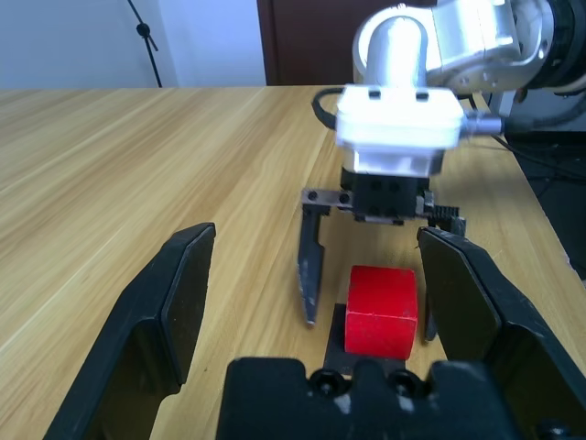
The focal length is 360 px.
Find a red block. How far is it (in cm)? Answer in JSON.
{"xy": [381, 307], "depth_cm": 20.9}
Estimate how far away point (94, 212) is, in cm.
40.2
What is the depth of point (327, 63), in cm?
187.4
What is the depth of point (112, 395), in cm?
6.3
